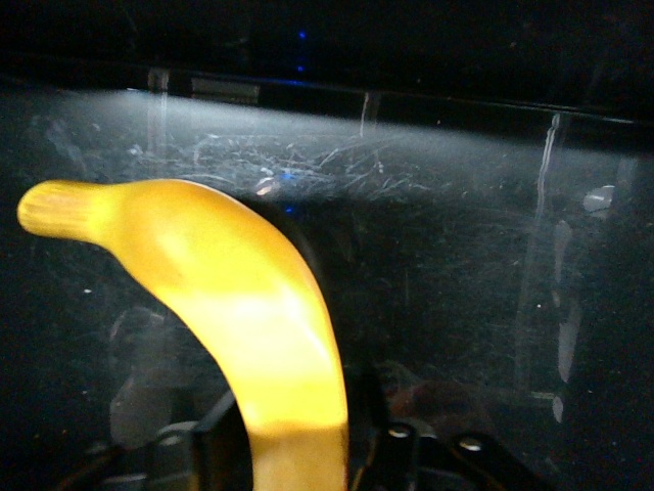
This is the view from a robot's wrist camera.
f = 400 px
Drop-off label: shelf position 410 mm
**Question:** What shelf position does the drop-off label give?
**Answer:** The label gives a shelf position of 410 mm.

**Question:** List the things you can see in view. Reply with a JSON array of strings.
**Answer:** ["banana", "dark scratched surface", "black gripper parts", "small blue lights"]

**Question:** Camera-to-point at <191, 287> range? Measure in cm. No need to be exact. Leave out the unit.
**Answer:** 11

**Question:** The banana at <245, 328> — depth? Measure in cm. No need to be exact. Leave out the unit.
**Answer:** 11

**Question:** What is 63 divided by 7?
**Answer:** It is 9.

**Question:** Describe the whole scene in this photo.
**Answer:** A yellow banana, possibly a fake one, lies across a dark, glossy surface covered in scratches and smudges. Dark gripper parts show at the bottom edge, and a bright band of light falls across the surface behind the banana. The top of the photo is almost black, with a few small blue points of light.

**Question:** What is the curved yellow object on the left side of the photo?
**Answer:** It is a banana, possibly a fake one.

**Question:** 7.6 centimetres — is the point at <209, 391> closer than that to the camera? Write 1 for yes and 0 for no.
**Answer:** 0

